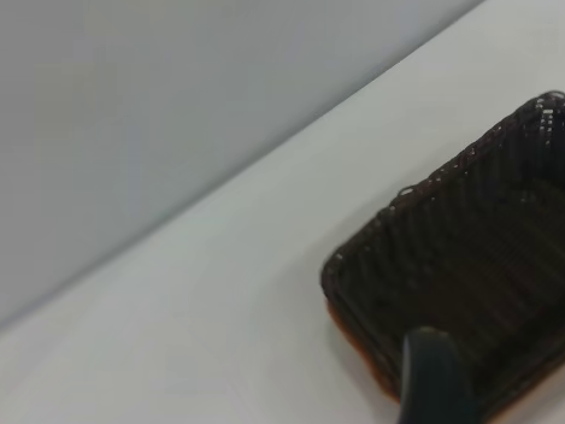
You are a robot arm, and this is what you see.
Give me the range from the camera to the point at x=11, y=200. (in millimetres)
It's 727 mm away.
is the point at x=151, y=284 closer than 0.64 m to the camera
no
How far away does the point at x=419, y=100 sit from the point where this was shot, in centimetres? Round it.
It's about 93 cm away.
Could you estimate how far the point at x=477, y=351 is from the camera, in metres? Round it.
Depth: 0.70 m.
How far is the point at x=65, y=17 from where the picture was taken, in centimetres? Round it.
62 cm from the camera.
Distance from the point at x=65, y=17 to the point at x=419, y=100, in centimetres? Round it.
That's roughly 47 cm.
